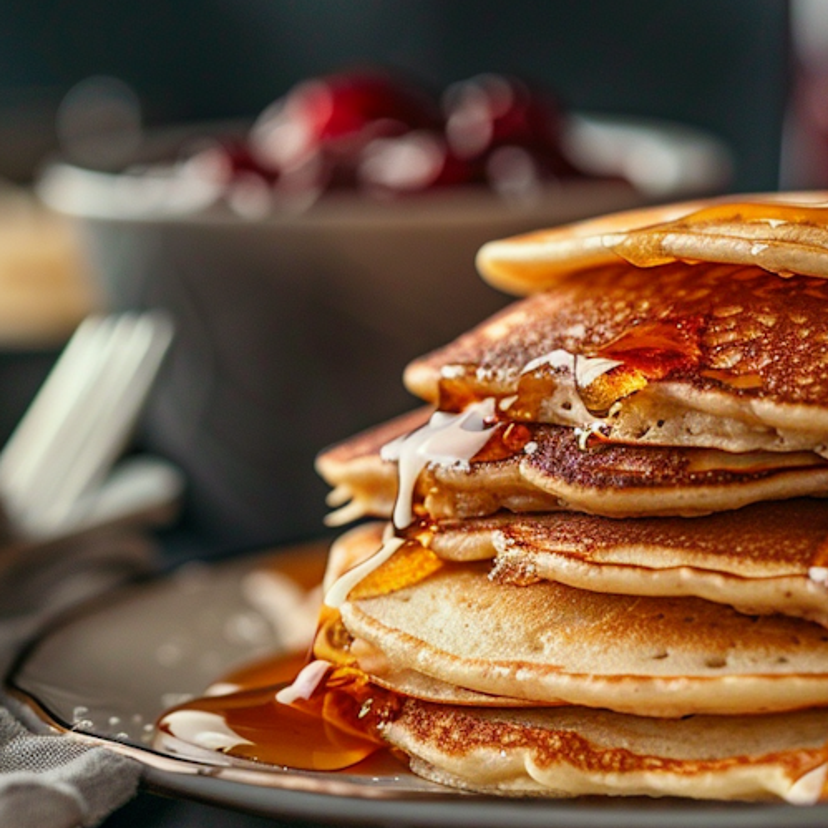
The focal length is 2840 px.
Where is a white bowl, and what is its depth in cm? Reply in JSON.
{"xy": [319, 304], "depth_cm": 54.1}
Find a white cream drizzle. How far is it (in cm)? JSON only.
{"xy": [437, 448], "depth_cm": 39.8}
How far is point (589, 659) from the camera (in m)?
0.373
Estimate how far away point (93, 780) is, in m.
0.364
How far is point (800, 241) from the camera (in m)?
0.379
